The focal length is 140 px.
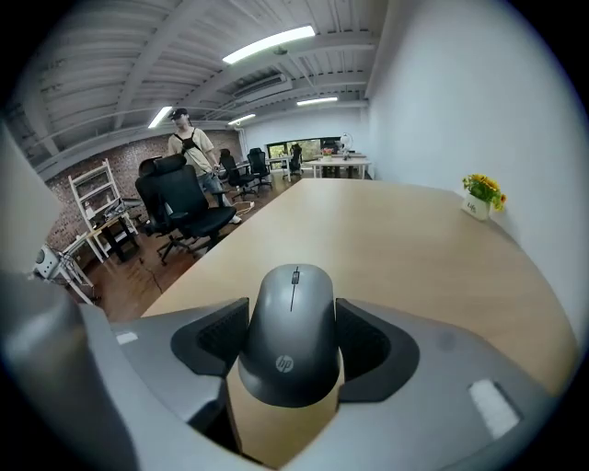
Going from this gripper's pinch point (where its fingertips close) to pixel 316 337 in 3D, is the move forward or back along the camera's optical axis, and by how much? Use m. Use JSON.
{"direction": "back", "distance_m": 0.032}

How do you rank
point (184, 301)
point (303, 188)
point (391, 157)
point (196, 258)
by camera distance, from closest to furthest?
point (184, 301)
point (303, 188)
point (196, 258)
point (391, 157)

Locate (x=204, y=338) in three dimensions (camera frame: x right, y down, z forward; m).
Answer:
(-0.048, 0.057, 0.055)

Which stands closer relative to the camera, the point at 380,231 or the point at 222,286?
the point at 222,286

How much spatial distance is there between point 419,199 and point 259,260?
663mm

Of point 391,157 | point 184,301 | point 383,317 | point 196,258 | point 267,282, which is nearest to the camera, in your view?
point 383,317

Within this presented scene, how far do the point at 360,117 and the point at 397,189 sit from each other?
5922mm

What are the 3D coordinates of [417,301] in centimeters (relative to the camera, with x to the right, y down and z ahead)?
(18.0, 10.2, 15.3)

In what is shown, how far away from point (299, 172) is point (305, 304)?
18.009 feet

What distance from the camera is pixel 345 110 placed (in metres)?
4.178

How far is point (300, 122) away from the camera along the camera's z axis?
4.827m

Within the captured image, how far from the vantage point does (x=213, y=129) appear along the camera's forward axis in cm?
445.1

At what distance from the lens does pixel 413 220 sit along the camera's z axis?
1.107 feet

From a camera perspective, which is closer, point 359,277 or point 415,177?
point 359,277

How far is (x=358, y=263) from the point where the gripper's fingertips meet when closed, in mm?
180

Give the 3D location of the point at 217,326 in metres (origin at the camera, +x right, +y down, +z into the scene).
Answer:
(-0.042, 0.051, 0.061)

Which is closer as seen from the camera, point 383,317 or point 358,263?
point 383,317

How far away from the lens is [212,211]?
1456 millimetres

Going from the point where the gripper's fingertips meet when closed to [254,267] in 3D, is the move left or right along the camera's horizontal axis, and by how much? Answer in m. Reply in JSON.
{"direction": "left", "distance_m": 0.073}

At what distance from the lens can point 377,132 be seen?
102.31 inches

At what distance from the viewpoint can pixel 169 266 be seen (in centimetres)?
133.8

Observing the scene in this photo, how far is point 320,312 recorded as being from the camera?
0.087 metres

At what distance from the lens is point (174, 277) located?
1186 mm

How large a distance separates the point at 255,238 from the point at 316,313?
29.0 cm

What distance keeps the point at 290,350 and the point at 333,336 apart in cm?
3.2

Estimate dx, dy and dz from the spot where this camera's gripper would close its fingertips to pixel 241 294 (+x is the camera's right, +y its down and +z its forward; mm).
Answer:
(-80, 49, 100)

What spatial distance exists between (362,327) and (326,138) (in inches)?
254.70
